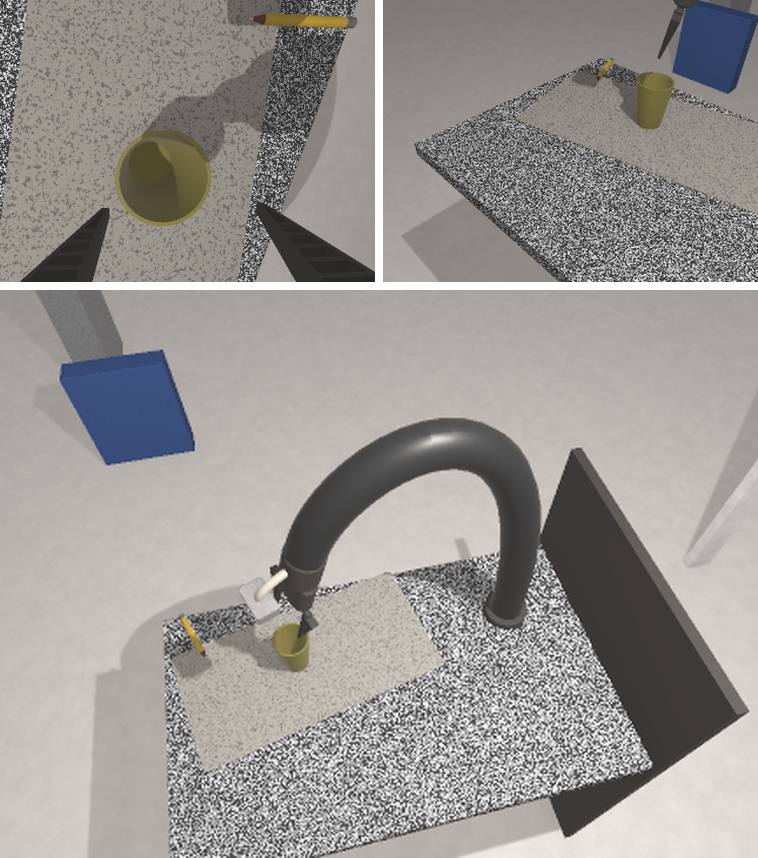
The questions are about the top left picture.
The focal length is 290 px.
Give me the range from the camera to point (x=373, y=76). 112.4 cm
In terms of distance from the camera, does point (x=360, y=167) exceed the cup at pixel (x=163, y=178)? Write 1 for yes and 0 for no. 1
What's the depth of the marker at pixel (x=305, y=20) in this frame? 32.2 cm
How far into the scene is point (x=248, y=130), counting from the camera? 32.5 cm
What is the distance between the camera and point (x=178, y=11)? 29.9 cm
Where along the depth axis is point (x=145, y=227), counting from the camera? 30.1 cm
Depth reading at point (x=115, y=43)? 28.4 cm
